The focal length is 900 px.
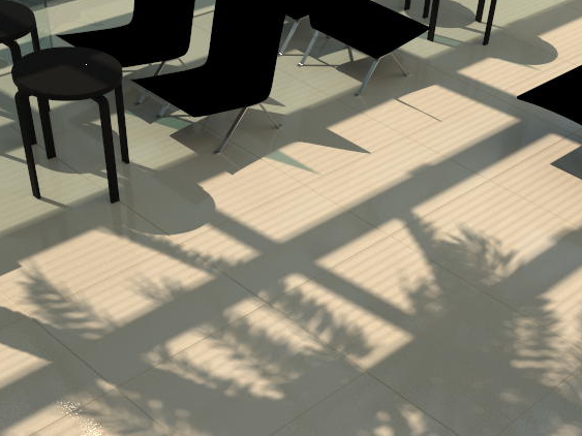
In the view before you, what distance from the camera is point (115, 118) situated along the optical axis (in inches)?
291

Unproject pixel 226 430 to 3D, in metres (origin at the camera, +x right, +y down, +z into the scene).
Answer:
(-0.34, 1.09, 4.66)

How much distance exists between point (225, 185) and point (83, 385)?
7.23 feet

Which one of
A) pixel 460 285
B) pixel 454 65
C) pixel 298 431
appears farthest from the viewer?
pixel 454 65

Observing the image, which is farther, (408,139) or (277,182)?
(408,139)

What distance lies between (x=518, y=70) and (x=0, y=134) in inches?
176

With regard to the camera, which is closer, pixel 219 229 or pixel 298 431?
pixel 298 431

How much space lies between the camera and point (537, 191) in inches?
269

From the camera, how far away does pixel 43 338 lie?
521cm

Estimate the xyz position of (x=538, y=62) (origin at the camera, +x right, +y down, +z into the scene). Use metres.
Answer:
(2.26, -1.38, 8.71)

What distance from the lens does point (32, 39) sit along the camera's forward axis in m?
7.14

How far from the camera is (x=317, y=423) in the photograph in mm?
4730

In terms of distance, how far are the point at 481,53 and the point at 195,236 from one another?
12.8 feet

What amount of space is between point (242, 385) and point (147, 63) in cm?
335

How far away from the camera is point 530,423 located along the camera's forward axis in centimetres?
480

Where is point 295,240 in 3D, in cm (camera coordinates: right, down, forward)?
(3, 15, 615)

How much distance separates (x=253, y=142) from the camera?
284 inches

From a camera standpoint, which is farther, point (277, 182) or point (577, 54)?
point (577, 54)

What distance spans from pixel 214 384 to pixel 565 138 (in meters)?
4.01

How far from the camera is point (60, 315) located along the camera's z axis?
538cm

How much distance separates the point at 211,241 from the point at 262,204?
22.5 inches

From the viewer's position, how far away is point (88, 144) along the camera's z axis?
704 centimetres

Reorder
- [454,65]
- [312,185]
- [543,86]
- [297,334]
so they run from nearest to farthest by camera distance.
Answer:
[297,334] < [312,185] < [543,86] < [454,65]
